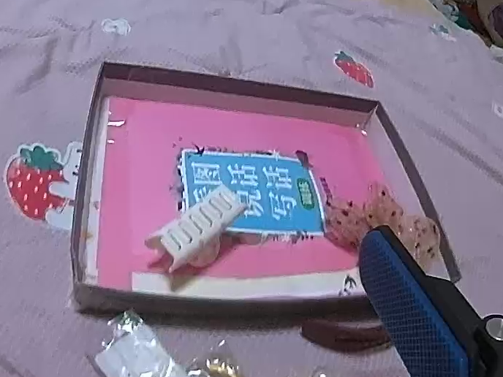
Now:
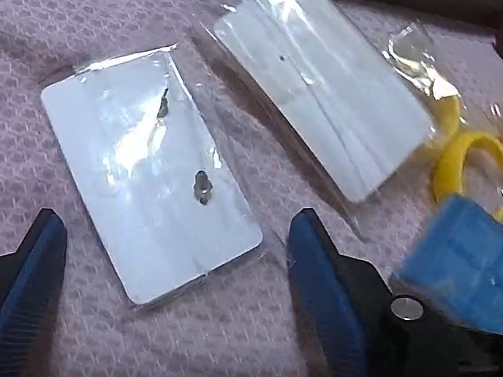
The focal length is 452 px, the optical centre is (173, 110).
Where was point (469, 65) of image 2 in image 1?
[272, 354]
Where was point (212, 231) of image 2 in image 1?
out of view
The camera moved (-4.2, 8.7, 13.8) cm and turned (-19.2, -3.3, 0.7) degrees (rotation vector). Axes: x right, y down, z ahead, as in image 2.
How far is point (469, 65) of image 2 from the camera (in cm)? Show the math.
Match in image 1: (272, 354)
Lens distortion: too large to triangulate
Depth by eye ≈ 16.5 cm
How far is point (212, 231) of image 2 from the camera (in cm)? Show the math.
Match in image 1: out of view, so can't triangulate
Depth by eye ≈ 11.3 cm
